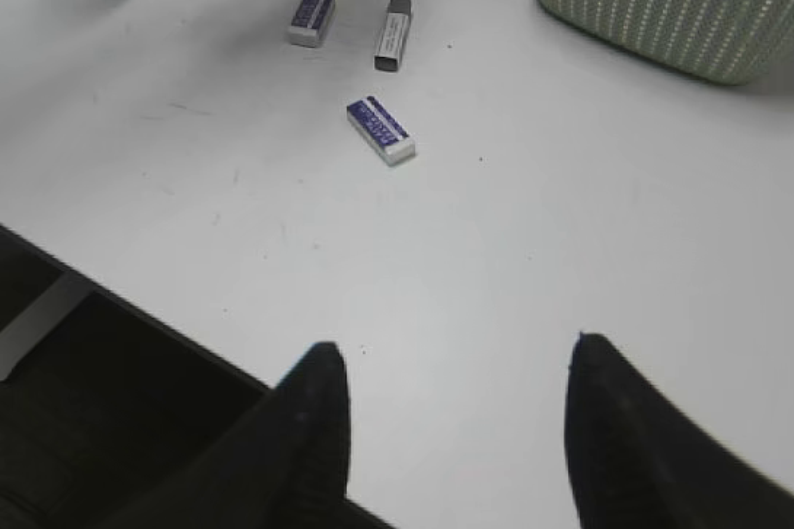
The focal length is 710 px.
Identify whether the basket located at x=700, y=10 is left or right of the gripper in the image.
That's right.
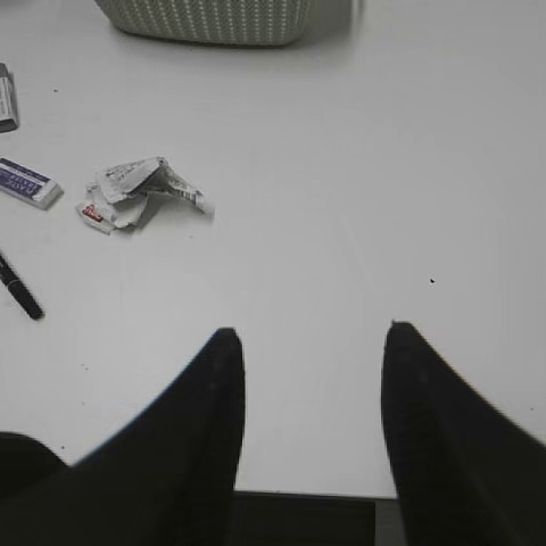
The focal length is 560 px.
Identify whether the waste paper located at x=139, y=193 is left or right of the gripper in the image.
That's left.
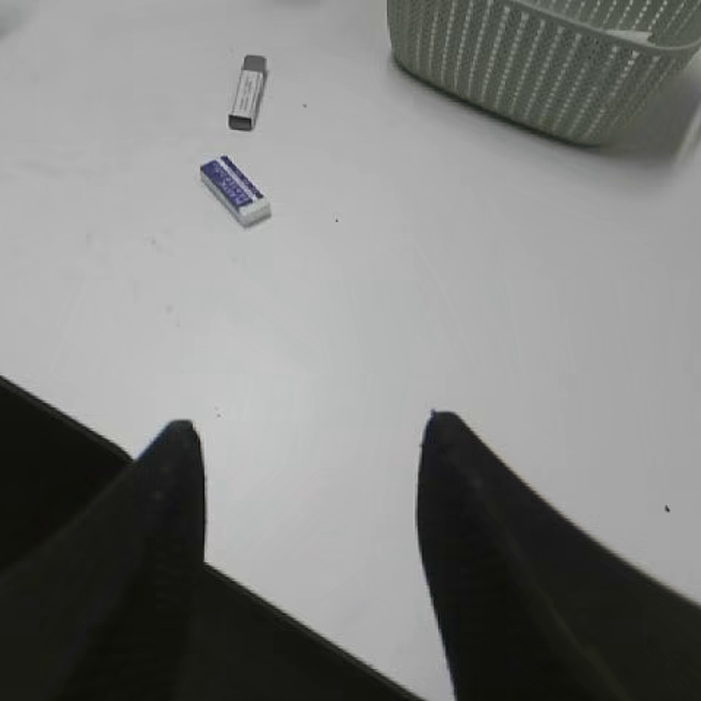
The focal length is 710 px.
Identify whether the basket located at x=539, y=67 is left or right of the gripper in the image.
That's right.
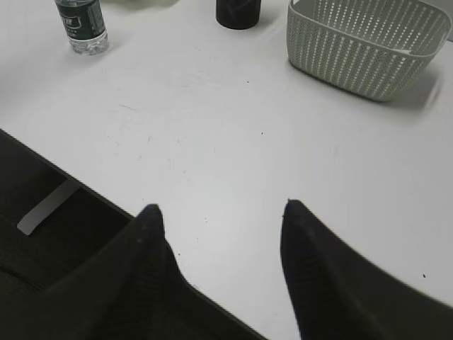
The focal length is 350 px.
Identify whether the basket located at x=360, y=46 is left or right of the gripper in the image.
That's right.
